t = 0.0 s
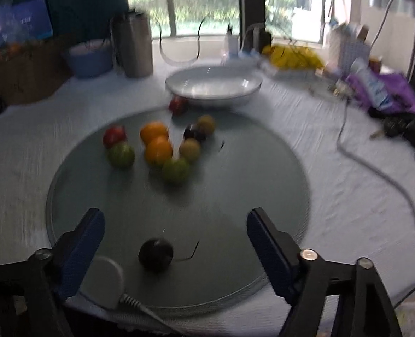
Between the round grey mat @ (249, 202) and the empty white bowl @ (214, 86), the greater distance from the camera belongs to the empty white bowl.
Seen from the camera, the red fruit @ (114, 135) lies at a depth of 0.260 meters.
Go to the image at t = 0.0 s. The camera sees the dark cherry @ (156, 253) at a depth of 0.151 meters.
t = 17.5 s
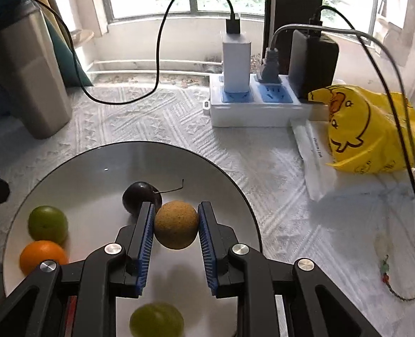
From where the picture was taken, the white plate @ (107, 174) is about 0.166 meters away.
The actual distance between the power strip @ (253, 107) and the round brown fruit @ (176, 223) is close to 0.144 meters.
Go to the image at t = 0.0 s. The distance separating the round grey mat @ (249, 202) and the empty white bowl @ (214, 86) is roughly 0.270 meters.
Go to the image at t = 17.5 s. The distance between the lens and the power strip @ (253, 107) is 0.204 meters.
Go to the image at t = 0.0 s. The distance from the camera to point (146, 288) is 0.153 meters.
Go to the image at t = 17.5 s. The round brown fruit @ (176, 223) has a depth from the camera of 0.107 meters.
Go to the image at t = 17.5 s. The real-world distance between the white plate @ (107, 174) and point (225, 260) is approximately 0.128 meters.
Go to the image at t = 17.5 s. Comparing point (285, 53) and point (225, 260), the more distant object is point (285, 53).
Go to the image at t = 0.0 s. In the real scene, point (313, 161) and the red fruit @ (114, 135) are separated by 0.259 meters, point to point.
